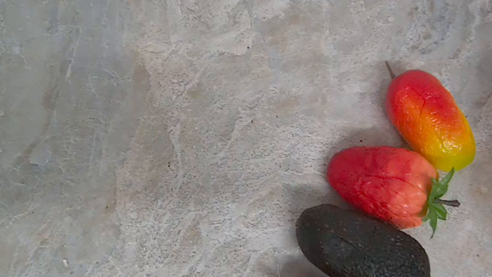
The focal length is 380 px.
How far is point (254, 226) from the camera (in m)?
0.287
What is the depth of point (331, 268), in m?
0.270
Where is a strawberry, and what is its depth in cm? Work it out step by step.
Location: (388, 181)
Opposite edges: (332, 157), (446, 207)
Size in the image = √((446 − 332)² + (207 − 157)²) = 124 px
Real size ≈ 9.3 cm
Depth = focal length × real size ÷ size in the image = 380 × 9.3 ÷ 124 = 28.5 cm
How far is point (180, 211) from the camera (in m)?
0.286
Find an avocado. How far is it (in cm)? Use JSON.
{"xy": [376, 260], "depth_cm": 26.5}
